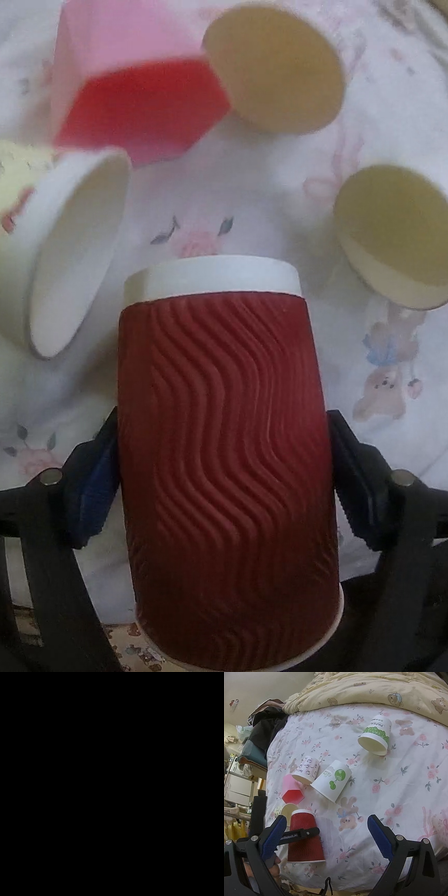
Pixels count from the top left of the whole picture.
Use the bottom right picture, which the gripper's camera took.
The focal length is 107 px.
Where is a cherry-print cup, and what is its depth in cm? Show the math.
Location: (333, 780)
Opposite edges: (321, 794), (343, 763)
Size in the image = √((343 - 321)² + (794 - 763)²) = 38 px
True size ≈ 8.3 cm
Distance from the camera = focal length × true size / size in the image = 107 × 8.3 / 38 = 23.4 cm
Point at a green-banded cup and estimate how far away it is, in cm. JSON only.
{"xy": [377, 734], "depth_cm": 17.8}
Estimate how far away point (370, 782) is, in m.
0.226
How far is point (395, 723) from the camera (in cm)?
20.5
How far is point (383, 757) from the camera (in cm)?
21.9
